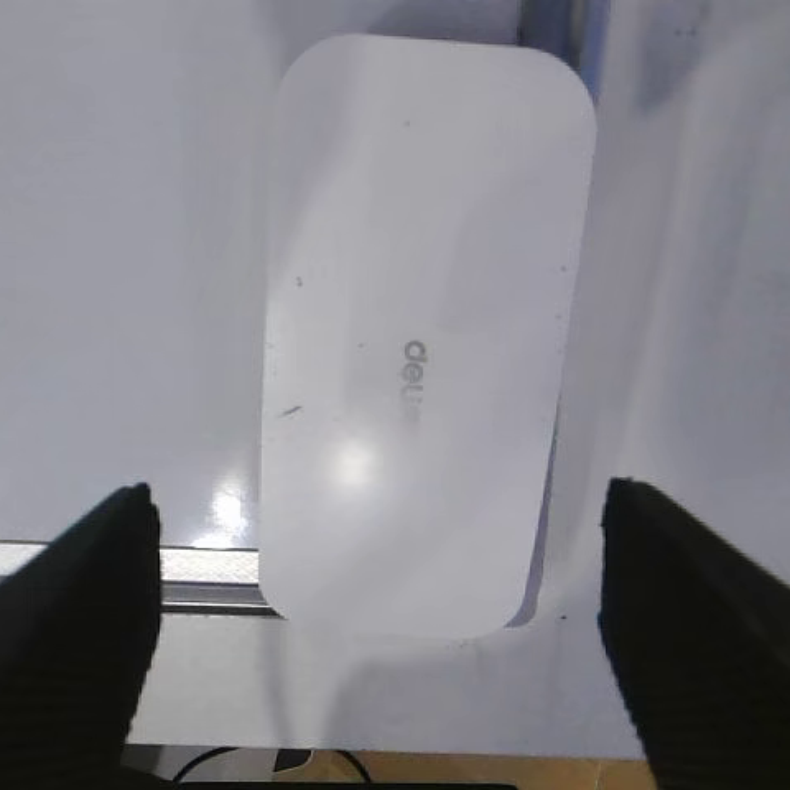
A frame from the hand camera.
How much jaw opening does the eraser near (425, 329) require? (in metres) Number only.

0.061

